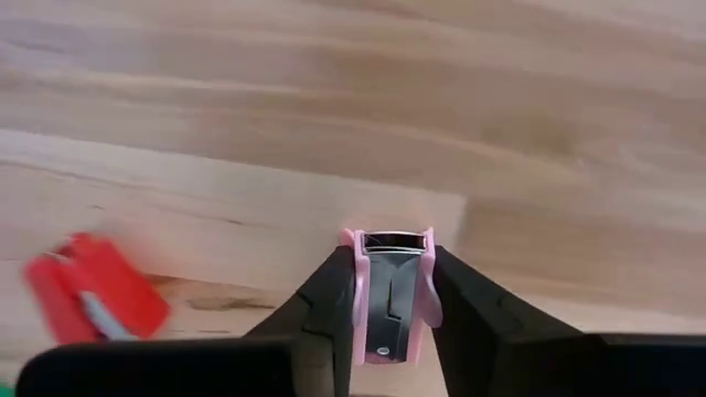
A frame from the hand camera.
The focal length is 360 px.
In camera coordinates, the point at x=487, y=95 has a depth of 96 mm.
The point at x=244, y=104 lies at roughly 99 mm from the camera.
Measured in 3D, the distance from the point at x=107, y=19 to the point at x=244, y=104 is 40 mm.
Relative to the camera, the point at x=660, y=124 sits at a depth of 97 mm.
